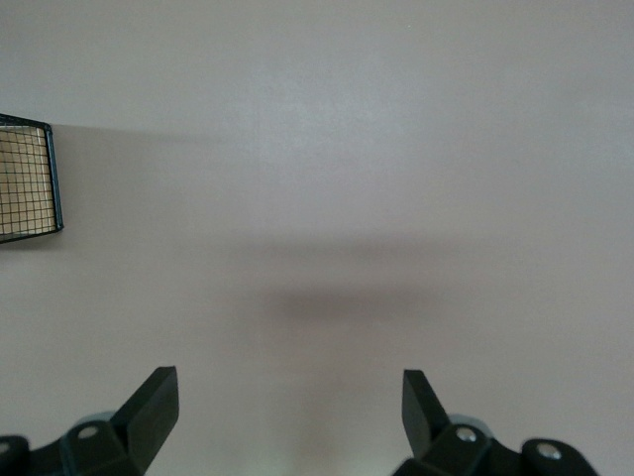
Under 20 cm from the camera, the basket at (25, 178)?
no

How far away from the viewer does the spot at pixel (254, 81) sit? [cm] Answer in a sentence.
The z-distance from the camera to the spot at pixel (254, 81) is 54.3 cm.

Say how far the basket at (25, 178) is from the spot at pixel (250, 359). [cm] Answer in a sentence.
The distance separating the basket at (25, 178) and the spot at pixel (250, 359) is roughly 41.4 cm.

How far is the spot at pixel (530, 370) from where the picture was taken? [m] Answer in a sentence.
The camera is separated from the spot at pixel (530, 370) by 0.600 m.

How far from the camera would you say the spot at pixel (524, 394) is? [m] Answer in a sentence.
The camera is separated from the spot at pixel (524, 394) by 0.606 m.

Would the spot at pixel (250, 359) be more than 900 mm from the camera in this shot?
no

